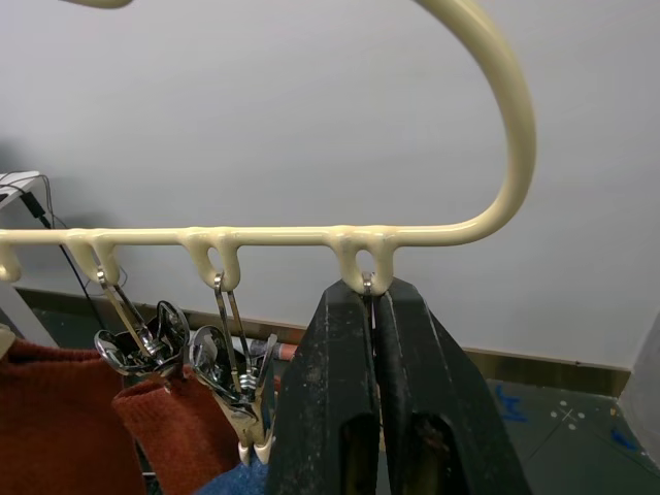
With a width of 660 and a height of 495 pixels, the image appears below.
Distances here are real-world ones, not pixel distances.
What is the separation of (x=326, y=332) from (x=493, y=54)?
55mm

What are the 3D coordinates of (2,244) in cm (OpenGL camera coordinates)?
(-9.1, 0.0, -11.0)

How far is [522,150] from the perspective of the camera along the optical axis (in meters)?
0.069

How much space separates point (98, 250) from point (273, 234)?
51mm

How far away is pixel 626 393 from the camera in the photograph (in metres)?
0.923

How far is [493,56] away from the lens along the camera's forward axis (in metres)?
0.064

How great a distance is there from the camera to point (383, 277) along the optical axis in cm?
8.7

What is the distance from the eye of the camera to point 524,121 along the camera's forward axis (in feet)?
0.220

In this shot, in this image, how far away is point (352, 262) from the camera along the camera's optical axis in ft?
0.289

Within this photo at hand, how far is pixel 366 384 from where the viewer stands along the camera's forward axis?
0.062 m

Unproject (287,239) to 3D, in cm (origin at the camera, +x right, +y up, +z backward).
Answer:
(-1.0, 0.2, -9.5)

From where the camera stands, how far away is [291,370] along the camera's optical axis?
68 millimetres

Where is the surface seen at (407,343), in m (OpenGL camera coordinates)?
(0.013, -0.017, -0.070)

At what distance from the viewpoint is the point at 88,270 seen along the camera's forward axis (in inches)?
4.28
